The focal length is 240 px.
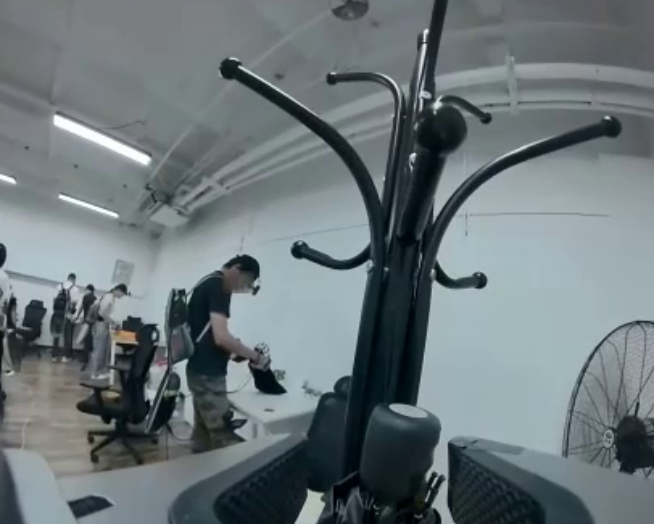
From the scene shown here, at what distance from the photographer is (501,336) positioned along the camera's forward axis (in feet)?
3.372

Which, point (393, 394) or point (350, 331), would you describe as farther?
point (350, 331)

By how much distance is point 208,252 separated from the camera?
3601mm

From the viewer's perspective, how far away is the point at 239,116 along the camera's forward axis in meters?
2.813

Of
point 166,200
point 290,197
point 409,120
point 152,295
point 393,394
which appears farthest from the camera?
point 152,295

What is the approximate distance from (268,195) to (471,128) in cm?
224.4

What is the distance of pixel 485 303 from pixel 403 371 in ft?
4.219

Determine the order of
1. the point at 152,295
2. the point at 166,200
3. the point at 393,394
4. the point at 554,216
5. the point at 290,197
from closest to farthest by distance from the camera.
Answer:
the point at 393,394 < the point at 554,216 < the point at 290,197 < the point at 166,200 < the point at 152,295

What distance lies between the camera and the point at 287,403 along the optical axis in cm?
148.7

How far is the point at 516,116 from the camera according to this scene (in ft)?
4.628

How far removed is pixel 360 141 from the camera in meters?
1.770

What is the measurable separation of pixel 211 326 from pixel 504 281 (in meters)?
1.676

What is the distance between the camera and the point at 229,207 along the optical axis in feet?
11.876

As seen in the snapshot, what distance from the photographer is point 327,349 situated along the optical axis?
1722 mm

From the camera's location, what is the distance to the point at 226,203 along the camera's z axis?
147.16 inches

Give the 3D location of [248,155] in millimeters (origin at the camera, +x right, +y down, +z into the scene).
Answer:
(-732, -990, 2262)

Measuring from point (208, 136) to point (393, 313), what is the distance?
12.524ft

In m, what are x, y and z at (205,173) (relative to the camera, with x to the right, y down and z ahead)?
(-1.722, -1.279, 3.400)

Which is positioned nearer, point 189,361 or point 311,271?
point 189,361

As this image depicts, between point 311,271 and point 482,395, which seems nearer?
point 482,395

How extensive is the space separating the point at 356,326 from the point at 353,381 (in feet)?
4.937

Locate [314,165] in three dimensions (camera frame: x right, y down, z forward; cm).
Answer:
(-14.3, -101.7, 259.1)

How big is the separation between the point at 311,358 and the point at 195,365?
832mm
